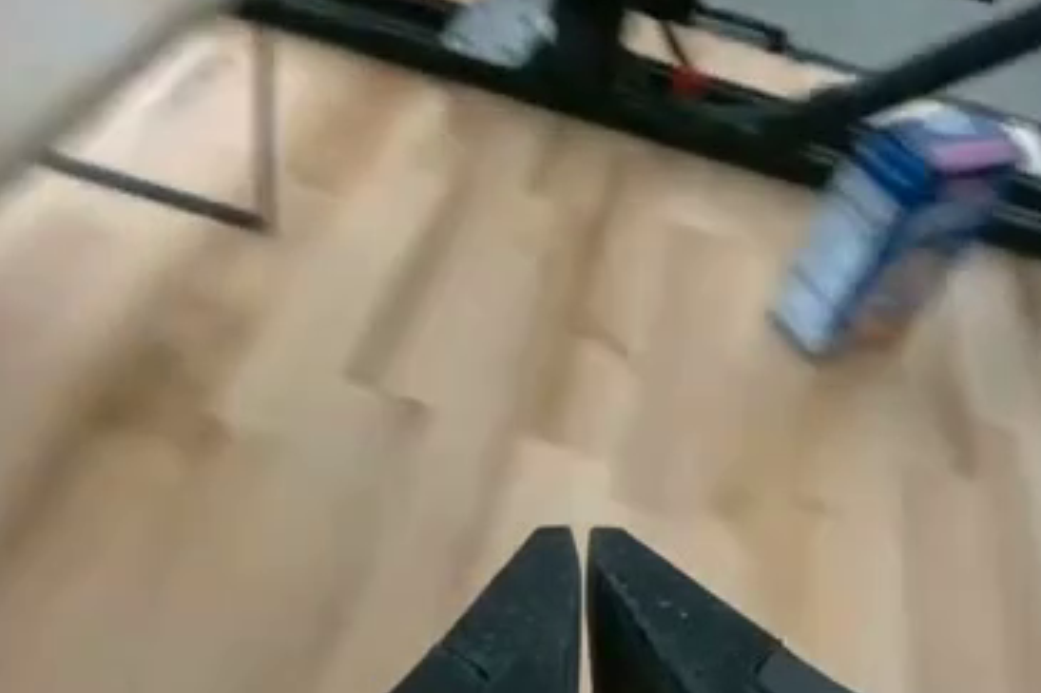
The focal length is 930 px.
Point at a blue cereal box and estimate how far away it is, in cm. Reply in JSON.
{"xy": [919, 186], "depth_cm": 41.0}
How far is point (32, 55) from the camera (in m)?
0.294
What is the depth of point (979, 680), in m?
0.378
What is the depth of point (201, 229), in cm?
47.4
